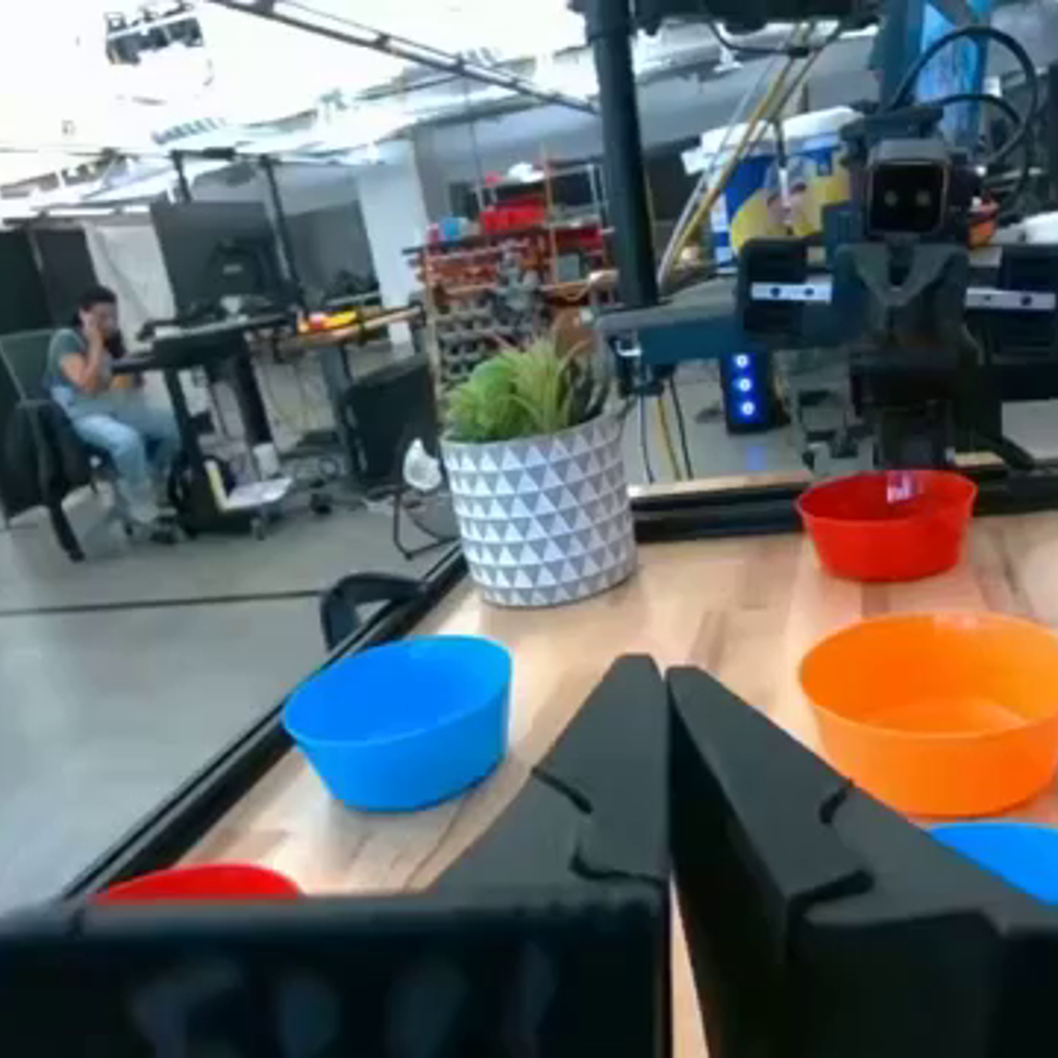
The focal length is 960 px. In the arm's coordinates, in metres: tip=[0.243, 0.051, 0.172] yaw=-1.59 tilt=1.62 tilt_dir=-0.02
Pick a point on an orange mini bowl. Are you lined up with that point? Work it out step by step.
Orange mini bowl: pixel (941, 689)
Spot straight below the gripper: below the picture
Offset right in the picture ≈ 0.113 m
Offset up in the picture ≈ 0.266 m
Picture right, in the arm's axes = (cos(yaw), sin(yaw)) = (cos(-1.59), sin(-1.59)) = (-0.019, -1.000)
Picture up, in the arm's axes = (-sin(yaw), cos(yaw)) = (1.000, -0.019)
Move = offset right × picture right + offset up × picture up = 0.113 × (-0.019, -1.000) + 0.266 × (1.000, -0.019) = (0.264, -0.118) m
Target = tip + move = (0.243, 0.051) + (0.264, -0.118) = (0.507, -0.067) m
Length of the move = √(0.264² + (-0.118)²) = 0.289 m
Lined up (within 0.02 m)? 0.289 ≥ 0.02, so no
